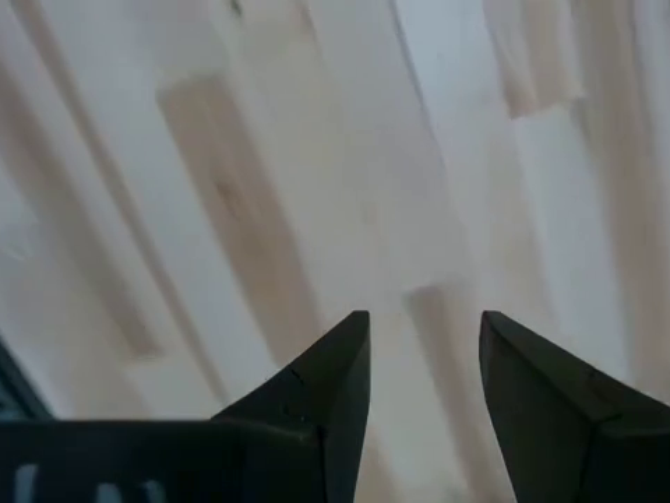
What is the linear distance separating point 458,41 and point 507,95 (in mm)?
39

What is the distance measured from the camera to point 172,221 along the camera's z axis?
0.847 ft

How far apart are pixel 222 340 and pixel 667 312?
11.31 inches

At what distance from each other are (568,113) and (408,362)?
0.18 m

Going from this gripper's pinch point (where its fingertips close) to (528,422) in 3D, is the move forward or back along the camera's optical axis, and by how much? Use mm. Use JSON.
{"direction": "back", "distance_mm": 34}

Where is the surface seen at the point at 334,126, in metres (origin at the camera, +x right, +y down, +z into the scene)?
(0.000, -0.067, 0.243)

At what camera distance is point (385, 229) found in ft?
0.85

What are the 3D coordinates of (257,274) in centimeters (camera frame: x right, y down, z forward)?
(-4.4, 1.3, 26.8)

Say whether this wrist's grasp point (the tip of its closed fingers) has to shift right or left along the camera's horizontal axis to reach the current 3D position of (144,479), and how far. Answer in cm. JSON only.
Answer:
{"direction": "left", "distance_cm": 3.8}

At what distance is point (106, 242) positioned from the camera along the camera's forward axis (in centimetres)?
26.2

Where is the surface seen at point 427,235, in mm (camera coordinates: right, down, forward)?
(55, -9, 261)

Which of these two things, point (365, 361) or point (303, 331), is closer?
point (365, 361)

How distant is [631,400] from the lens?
5.9 centimetres

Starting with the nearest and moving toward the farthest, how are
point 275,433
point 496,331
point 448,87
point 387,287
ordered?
point 275,433 < point 496,331 < point 448,87 < point 387,287

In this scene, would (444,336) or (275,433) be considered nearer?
(275,433)

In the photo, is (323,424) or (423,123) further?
(423,123)

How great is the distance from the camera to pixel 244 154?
0.810 ft

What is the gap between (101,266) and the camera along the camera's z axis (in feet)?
0.87

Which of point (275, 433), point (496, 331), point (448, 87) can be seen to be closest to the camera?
point (275, 433)

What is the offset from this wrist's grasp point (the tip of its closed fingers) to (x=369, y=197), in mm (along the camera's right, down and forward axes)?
(-3, -49, 147)

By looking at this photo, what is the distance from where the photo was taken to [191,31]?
22.9cm

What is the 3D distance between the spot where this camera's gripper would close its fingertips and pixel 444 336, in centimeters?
18.2

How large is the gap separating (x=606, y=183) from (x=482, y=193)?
0.08 metres

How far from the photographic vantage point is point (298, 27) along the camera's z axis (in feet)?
0.75

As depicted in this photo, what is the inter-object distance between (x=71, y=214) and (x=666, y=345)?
37.5 cm

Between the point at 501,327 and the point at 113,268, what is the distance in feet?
0.78

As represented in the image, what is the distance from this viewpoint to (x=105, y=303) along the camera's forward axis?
0.27m
